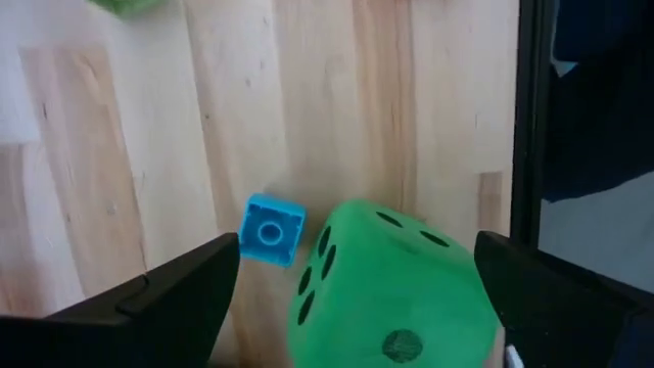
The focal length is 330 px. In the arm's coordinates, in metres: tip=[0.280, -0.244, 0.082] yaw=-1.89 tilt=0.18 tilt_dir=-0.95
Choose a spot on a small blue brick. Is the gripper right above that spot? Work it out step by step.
Small blue brick: pixel (273, 218)
Going straight down, the gripper lands at: (331, 187)
Offset right in the image ≈ -0.034 m
Offset up in the image ≈ -0.012 m
Image right, in the arm's axes = (cos(yaw), sin(yaw)) = (cos(-1.89), sin(-1.89)) = (-0.314, -0.949)
Image up, in the arm's axes = (-sin(yaw), cos(yaw)) = (0.949, -0.314)
Move = offset right × image right + offset up × image up = -0.034 × (-0.314, -0.949) + (-0.012) × (0.949, -0.314) = (-0.001, 0.036) m
Goal = tip + move = (0.280, -0.244) + (-0.001, 0.036) = (0.279, -0.208) m
Distance to move = √((-0.001)² + 0.036²) = 0.036 m
Lined up (within 0.02 m)? 0.036 ≥ 0.02, so no
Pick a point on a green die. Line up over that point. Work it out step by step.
Green die: pixel (391, 308)
Going straight down, the gripper lands at: (331, 187)
Offset right in the image ≈ 0.017 m
Offset up in the image ≈ -0.035 m
Image right, in the arm's axes = (cos(yaw), sin(yaw)) = (cos(-1.89), sin(-1.89)) = (-0.314, -0.949)
Image up, in the arm's axes = (-sin(yaw), cos(yaw)) = (0.949, -0.314)
Move = offset right × image right + offset up × image up = 0.017 × (-0.314, -0.949) + (-0.035) × (0.949, -0.314) = (-0.039, -0.005) m
Goal = tip + move = (0.280, -0.244) + (-0.039, -0.005) = (0.241, -0.249) m
Distance to move = √((-0.039)² + (-0.005)²) = 0.039 m
Lined up before the move (within 0.02 m)? 0.039 ≥ 0.02, so no
